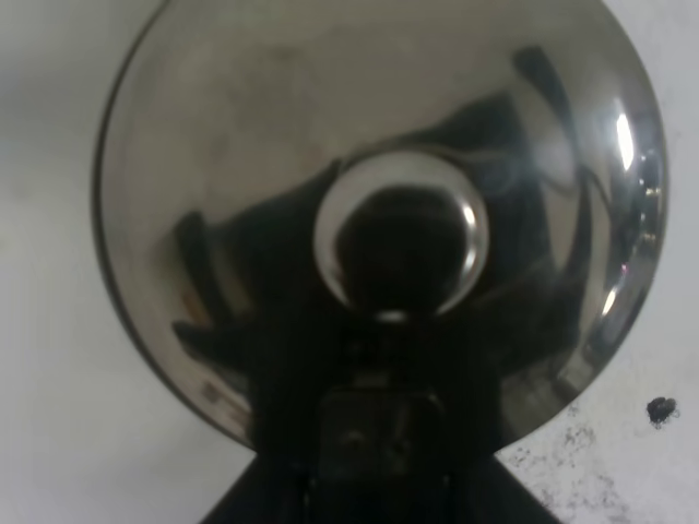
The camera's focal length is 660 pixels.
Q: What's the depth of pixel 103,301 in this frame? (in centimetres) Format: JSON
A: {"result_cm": 17.6}
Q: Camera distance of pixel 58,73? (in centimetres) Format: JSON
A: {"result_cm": 16.7}
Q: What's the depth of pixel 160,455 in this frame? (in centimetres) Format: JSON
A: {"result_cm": 18.3}
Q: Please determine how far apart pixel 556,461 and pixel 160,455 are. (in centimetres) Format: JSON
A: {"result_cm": 10.9}
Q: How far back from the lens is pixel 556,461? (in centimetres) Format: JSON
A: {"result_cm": 18.6}
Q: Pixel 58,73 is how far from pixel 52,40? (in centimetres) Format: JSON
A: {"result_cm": 0.8}
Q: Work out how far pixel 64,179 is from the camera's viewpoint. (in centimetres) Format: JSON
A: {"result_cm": 17.1}
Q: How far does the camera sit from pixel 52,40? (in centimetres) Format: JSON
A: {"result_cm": 16.6}
